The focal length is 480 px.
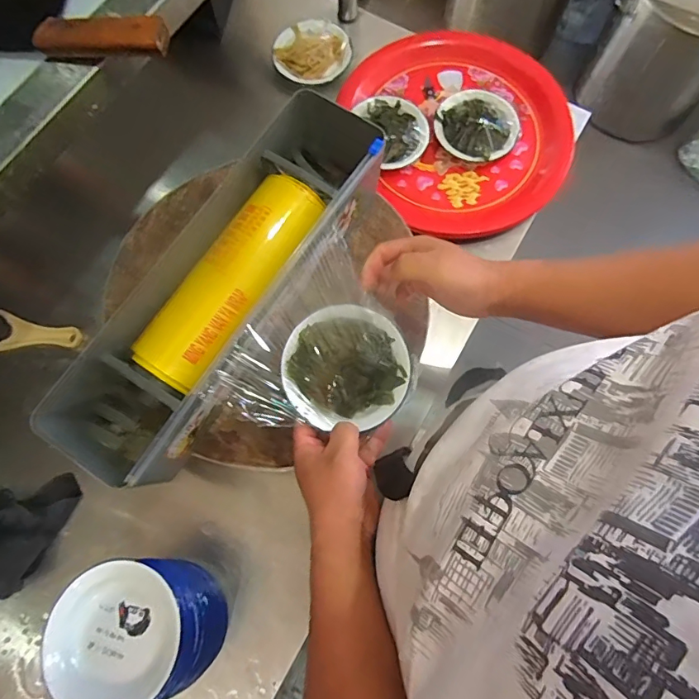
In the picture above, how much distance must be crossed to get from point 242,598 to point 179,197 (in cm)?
54.3

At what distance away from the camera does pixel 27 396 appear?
0.710m

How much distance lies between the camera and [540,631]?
19.4cm

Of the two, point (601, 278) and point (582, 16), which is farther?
point (582, 16)

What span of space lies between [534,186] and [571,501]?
63.3 centimetres

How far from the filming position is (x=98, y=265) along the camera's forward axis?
2.347ft

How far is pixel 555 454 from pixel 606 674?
126mm

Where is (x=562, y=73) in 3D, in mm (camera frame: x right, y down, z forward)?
(778, -1008, 1763)

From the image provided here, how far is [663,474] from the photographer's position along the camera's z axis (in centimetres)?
20.8

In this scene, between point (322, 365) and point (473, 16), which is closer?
point (322, 365)

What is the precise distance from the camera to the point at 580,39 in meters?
1.838

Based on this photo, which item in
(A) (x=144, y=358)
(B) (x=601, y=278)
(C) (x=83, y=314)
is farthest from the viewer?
(C) (x=83, y=314)

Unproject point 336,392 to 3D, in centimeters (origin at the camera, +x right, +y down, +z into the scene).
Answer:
(-1.3, 4.4, 49.4)

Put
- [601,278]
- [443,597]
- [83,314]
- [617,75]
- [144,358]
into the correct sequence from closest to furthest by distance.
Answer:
1. [443,597]
2. [601,278]
3. [144,358]
4. [83,314]
5. [617,75]

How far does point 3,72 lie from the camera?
46.7cm

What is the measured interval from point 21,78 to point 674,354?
0.601 m

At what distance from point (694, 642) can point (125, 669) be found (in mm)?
512

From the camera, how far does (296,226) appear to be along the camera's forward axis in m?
0.552

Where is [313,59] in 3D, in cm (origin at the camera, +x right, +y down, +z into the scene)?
(-6.1, -49.0, 81.4)

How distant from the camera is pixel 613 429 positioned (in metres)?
0.263

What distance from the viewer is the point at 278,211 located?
0.549 metres

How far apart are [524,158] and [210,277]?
54.2cm

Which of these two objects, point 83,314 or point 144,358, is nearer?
point 144,358
